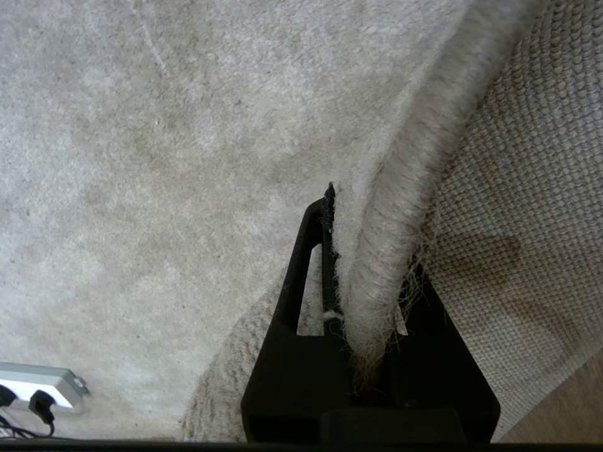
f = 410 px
how far away is pixel [46, 198] from pixel [297, 157]
[cm]

26.4 cm

Please report the distance between the lens and pixel [20, 295]. [cm]

51.9 cm

how far pixel [336, 26] from pixel [20, 295]
[cm]

51.3 cm

Can you see whether pixel [314, 60] or pixel [36, 380] is farther from the camera?

pixel [36, 380]

If you measured from the camera, would pixel [297, 157] or pixel [336, 26] be closer?

pixel [336, 26]

